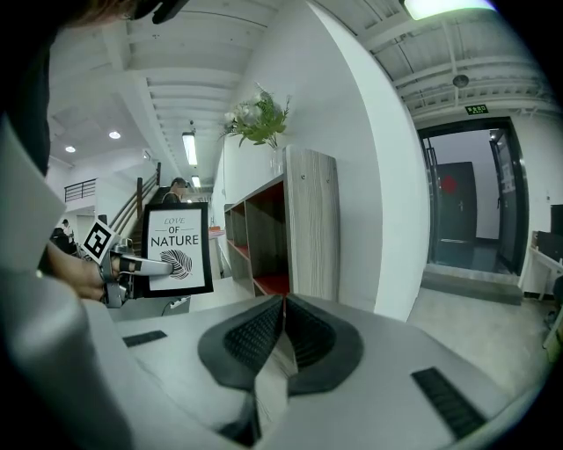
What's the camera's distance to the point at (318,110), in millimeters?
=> 283
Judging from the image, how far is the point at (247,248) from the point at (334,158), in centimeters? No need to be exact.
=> 52
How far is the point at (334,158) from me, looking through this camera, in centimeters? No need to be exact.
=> 27
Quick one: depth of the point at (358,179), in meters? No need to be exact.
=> 0.23
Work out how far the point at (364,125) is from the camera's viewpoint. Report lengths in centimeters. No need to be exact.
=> 20
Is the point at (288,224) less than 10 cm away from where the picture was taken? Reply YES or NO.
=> NO
